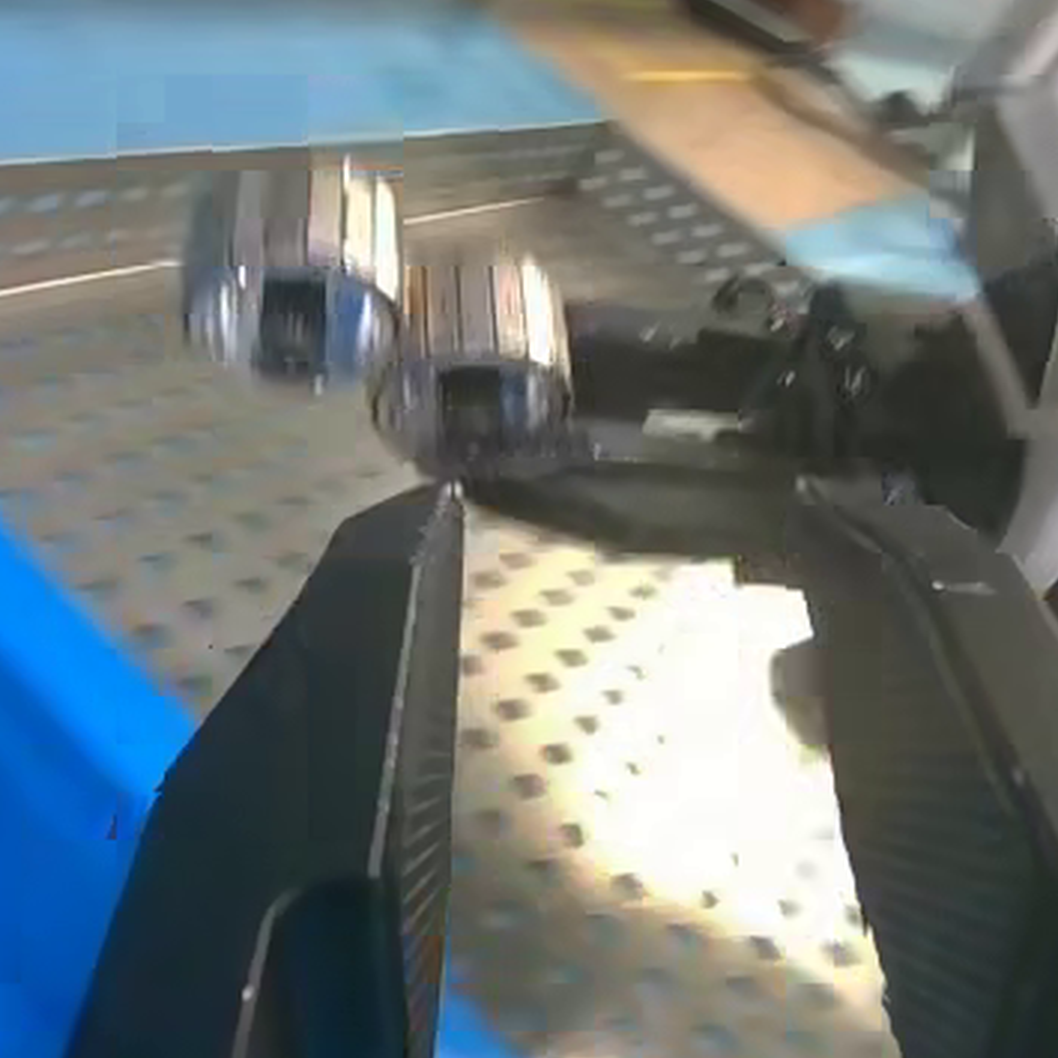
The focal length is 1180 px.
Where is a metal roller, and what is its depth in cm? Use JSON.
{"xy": [291, 273], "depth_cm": 16.9}
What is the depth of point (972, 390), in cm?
19.9
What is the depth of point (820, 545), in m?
0.098
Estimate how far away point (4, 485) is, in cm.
25.0
